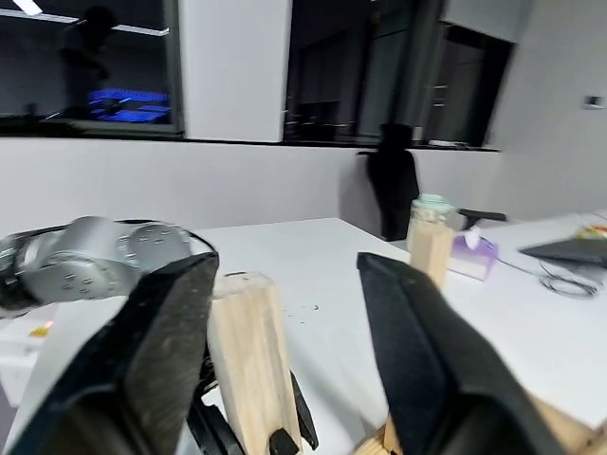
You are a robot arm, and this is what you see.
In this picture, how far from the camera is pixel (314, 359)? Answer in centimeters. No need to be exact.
39 centimeters
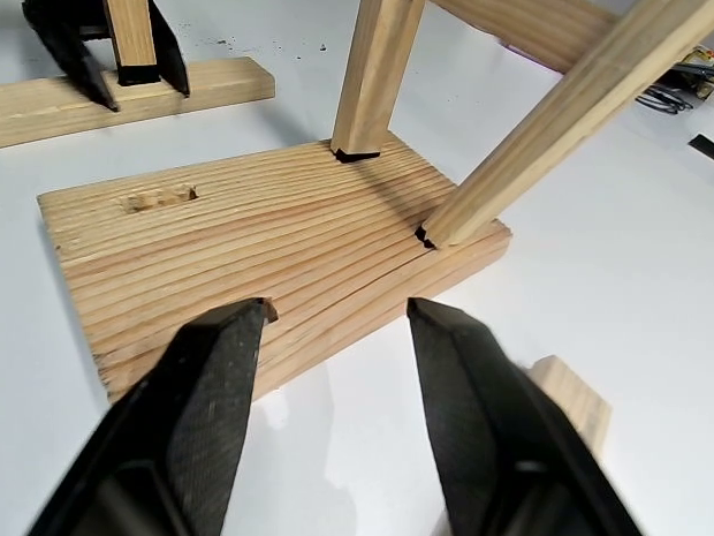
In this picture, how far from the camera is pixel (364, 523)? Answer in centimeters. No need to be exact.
12 centimeters
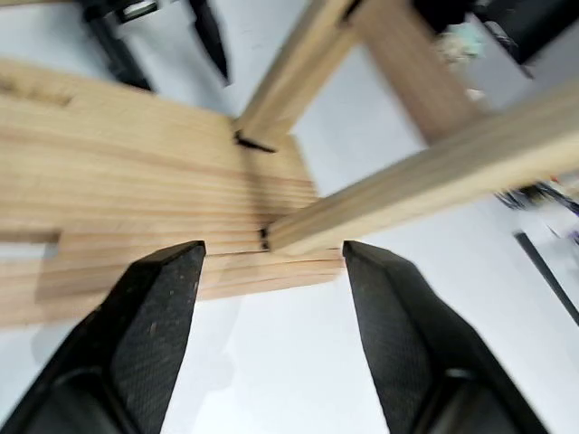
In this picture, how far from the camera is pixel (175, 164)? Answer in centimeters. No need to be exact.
16 centimeters
